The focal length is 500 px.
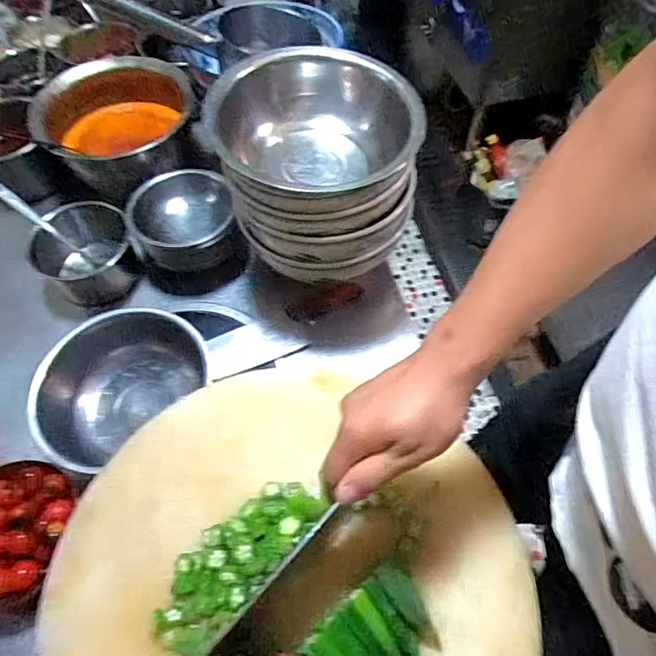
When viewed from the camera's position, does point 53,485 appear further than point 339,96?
No

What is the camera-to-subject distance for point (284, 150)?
0.713 meters

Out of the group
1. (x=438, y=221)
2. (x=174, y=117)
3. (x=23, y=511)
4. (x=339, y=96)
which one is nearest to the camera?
(x=23, y=511)

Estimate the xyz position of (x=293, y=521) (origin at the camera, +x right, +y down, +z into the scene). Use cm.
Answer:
(-3.3, 18.7, 48.0)

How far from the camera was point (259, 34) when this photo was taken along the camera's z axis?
85.4 cm

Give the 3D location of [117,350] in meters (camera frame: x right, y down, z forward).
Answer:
(-0.308, 0.033, 0.726)

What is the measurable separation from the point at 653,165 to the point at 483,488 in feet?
1.083

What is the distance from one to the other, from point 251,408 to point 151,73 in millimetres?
727

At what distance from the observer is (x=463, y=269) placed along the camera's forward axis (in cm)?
200.5

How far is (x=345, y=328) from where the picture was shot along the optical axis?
792mm

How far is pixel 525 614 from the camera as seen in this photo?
18.06 inches

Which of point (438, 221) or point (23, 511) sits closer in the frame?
point (23, 511)

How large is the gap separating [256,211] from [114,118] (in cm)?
50.3

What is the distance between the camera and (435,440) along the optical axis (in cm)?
36.3

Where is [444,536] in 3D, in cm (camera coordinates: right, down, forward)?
(11.5, 20.6, 49.0)

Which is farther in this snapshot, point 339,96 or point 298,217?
point 339,96

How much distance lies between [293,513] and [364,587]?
3.82 inches

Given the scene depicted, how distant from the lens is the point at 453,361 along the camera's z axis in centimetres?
36.2

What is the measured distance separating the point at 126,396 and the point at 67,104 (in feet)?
1.874

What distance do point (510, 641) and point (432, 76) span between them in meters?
2.135

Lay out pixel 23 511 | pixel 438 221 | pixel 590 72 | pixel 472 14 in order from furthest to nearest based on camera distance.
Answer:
pixel 438 221 → pixel 472 14 → pixel 590 72 → pixel 23 511

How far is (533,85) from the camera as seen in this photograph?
1676 millimetres

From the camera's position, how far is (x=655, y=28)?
4.027 feet
